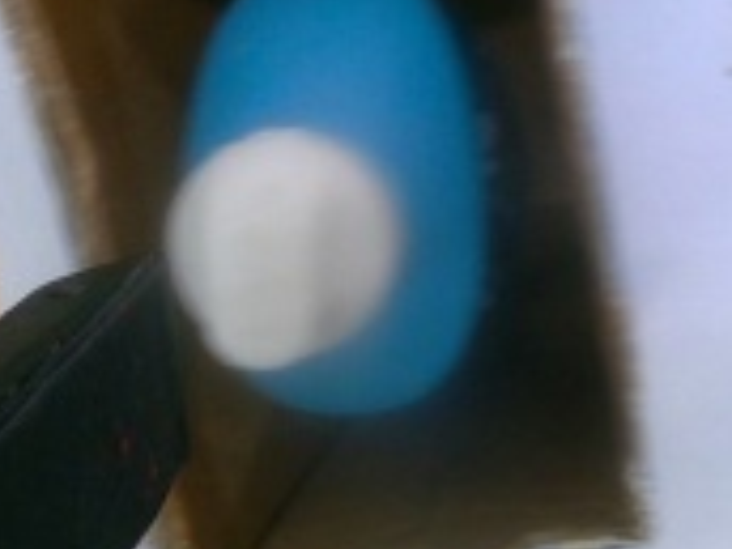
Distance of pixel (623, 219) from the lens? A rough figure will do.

32 centimeters.

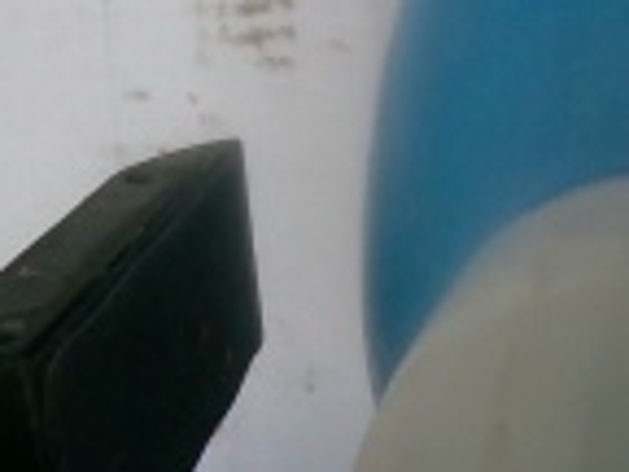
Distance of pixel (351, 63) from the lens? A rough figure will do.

37 centimeters.

